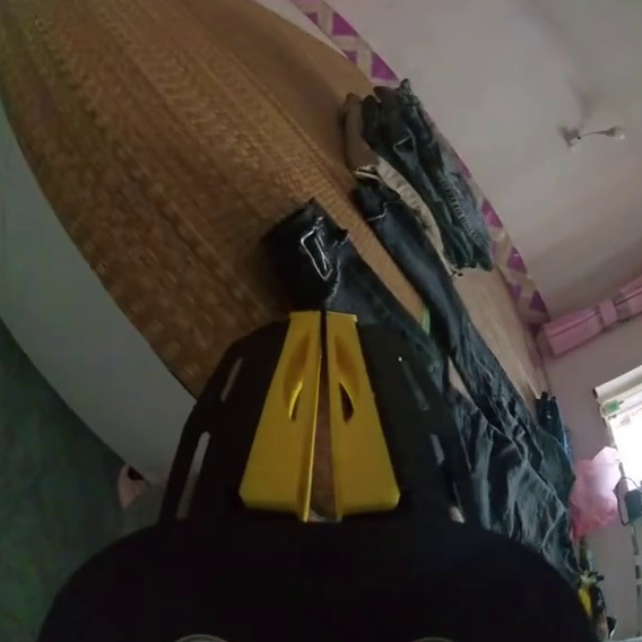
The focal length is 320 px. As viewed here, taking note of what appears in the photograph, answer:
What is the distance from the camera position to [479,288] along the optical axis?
0.96m

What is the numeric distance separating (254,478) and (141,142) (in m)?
0.22

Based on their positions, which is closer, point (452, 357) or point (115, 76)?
point (115, 76)

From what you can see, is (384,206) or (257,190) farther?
(384,206)

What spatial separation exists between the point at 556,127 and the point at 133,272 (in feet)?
7.67

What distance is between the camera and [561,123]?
1418mm

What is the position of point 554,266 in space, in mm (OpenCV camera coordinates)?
(1662, -378, 1907)

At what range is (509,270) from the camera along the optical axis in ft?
6.65

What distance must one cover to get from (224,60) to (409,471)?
0.48 m

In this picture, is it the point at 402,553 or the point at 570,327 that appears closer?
the point at 402,553

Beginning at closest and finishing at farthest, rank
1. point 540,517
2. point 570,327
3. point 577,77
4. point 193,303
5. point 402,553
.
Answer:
point 402,553 → point 193,303 → point 540,517 → point 577,77 → point 570,327

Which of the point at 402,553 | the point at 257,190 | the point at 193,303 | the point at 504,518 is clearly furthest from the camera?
the point at 504,518

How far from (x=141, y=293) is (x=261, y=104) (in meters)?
0.32

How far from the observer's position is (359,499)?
62mm

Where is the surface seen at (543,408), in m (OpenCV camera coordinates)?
(0.758, 0.307, 0.923)

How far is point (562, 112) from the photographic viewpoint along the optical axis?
1.38 meters

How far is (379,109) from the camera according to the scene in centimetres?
50.9

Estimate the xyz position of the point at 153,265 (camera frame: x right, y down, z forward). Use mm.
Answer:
(-92, -30, 162)

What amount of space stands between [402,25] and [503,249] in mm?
1605

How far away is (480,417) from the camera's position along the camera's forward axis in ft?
1.31

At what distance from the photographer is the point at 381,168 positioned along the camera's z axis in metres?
0.45

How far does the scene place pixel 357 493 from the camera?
0.06 m

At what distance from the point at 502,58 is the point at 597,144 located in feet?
2.72
